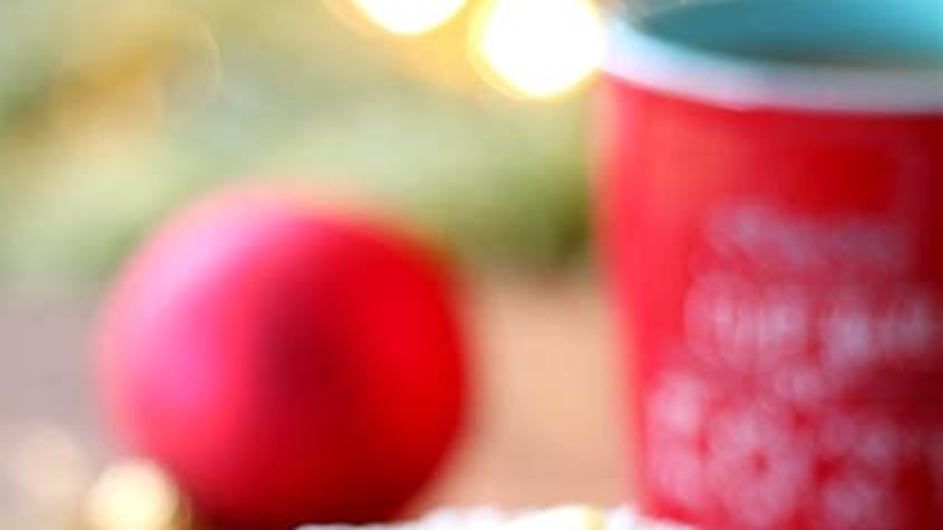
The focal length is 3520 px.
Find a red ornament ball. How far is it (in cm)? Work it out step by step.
Location: (284, 361)
Edges: (106, 311), (463, 414)
Size in the image = sqrt((463 - 106)^2 + (414 - 311)^2) = 372 px
Actual size: about 6.9 cm
Distance from the camera = focal length * actual size / size in the image = 3520 * 6.9 / 372 = 65.3 cm
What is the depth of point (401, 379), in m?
0.65
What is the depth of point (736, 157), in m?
0.57
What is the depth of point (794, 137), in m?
0.57
